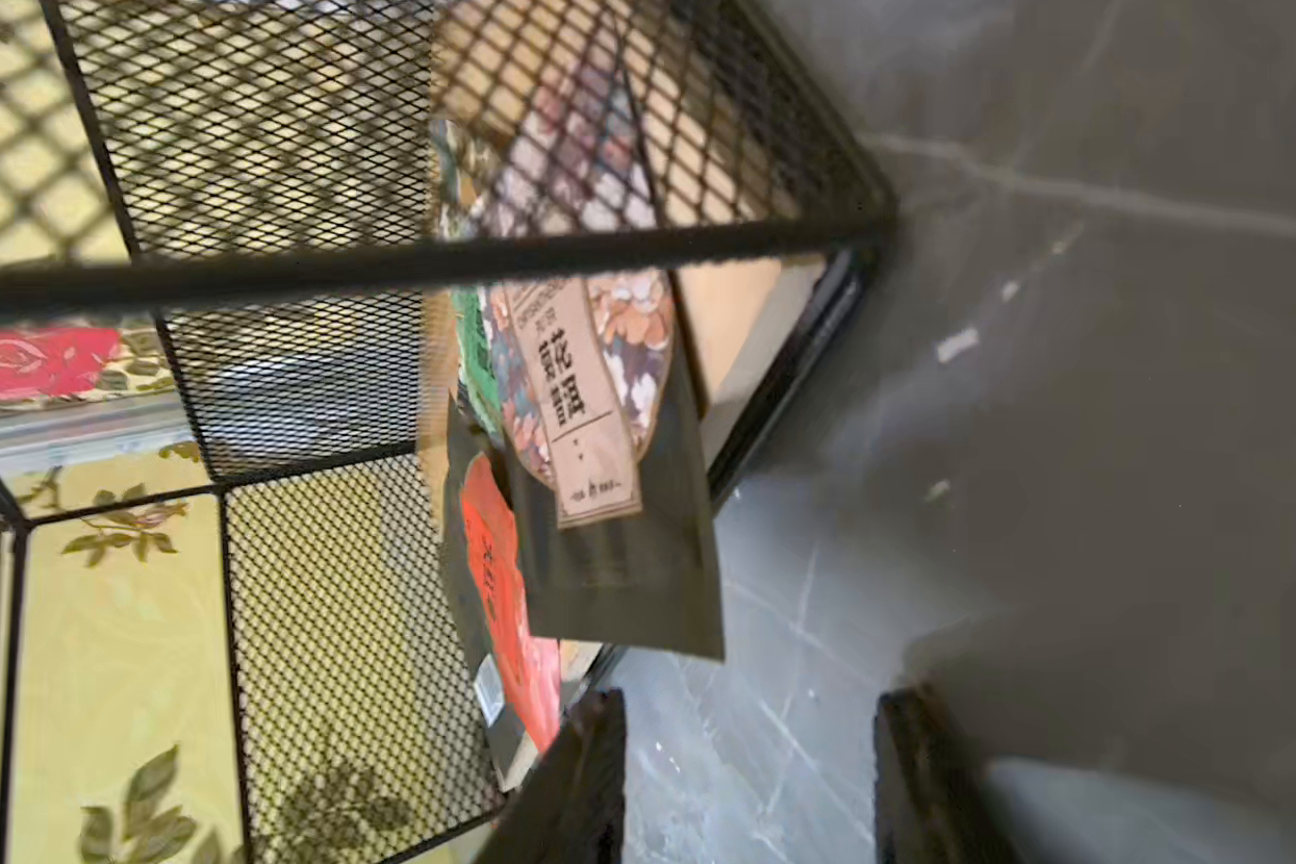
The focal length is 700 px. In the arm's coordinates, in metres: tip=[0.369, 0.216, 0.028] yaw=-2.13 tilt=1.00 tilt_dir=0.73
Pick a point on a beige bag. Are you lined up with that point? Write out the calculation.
Beige bag: pixel (590, 396)
Where the gripper would land if lowered vertically: (843, 677)
Offset right in the picture: about -0.041 m
Offset up in the picture: about 0.033 m
Picture right, in the arm's axes = (cos(yaw), sin(yaw)) = (cos(-2.13), sin(-2.13)) = (-0.531, -0.848)
Picture up, in the arm's axes = (-sin(yaw), cos(yaw)) = (0.848, -0.531)
Move = offset right * picture right + offset up * picture up = -0.041 * (-0.531, -0.848) + 0.033 * (0.848, -0.531) = (0.050, 0.017) m
Goal = tip + move = (0.369, 0.216) + (0.050, 0.017) = (0.419, 0.233) m
Distance to move = sqrt(0.050^2 + 0.017^2) = 0.053 m
Lined up (within 0.02 m)? 0.053 >= 0.02, so no
